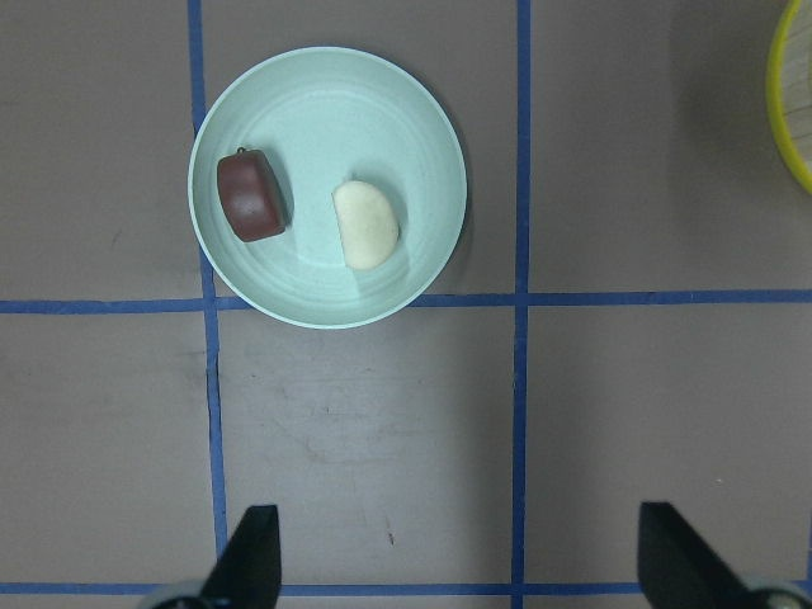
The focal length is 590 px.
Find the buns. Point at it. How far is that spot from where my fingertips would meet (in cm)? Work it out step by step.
Where the fingertips would meet: pixel (454, 517), depth ~ 16.0 cm
Buns: pixel (366, 225), depth ~ 40.7 cm
Forward = object depth - fingertip depth = 40.7 - 16.0 = 24.7 cm
Right of the fingertips ~ -4.3 cm
Down from the fingertips ~ -11.3 cm
Total distance = sqrt(forward**2 + right**2 + down**2) = sqrt(24.7**2 + (-4.3)**2 + (-11.3)**2) = 27.5 cm
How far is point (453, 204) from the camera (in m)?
0.427
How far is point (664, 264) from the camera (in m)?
0.448
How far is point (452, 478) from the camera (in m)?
0.472
